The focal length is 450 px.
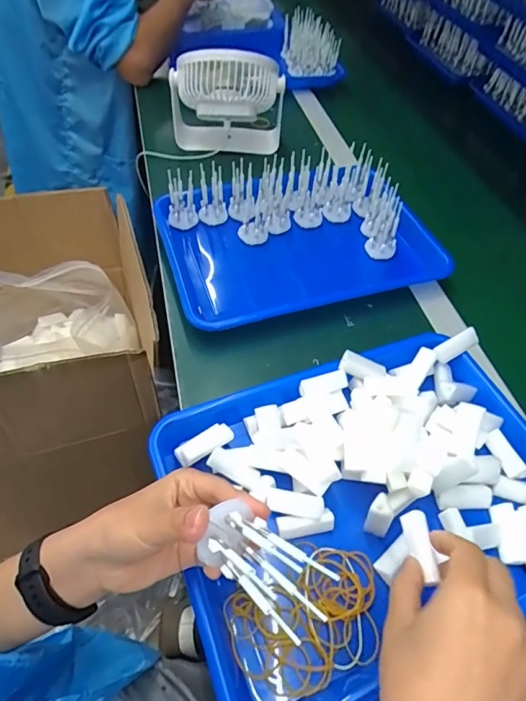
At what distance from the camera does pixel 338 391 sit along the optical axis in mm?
433

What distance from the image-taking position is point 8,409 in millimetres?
551

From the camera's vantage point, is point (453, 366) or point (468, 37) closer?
point (453, 366)

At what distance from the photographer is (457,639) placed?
0.725 ft

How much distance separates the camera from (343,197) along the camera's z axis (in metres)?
0.623

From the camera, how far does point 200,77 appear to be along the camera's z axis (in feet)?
2.075

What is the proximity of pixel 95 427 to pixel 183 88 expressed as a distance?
508 millimetres

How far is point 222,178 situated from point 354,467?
0.412 m

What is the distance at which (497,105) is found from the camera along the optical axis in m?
0.855

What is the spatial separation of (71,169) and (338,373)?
91.2 centimetres

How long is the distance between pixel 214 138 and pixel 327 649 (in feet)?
2.416

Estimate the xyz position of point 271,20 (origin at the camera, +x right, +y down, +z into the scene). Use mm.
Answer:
(20, -740, 1004)

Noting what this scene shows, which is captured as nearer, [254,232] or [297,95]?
[254,232]

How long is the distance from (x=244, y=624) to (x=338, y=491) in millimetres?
127

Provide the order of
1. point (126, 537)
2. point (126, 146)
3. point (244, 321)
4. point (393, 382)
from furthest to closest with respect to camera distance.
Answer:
point (126, 146) → point (244, 321) → point (393, 382) → point (126, 537)

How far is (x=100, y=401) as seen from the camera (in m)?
0.589

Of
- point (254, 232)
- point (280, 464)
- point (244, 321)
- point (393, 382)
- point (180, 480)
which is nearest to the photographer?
point (180, 480)

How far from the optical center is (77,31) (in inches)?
30.10

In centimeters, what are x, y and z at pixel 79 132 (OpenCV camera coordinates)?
(-41.5, -49.3, 101.5)

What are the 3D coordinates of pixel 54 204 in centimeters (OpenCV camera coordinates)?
(-34.1, -24.0, 73.6)

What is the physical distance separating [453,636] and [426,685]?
2.6 centimetres

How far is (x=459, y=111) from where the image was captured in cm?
95.7

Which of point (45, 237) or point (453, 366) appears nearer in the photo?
point (453, 366)
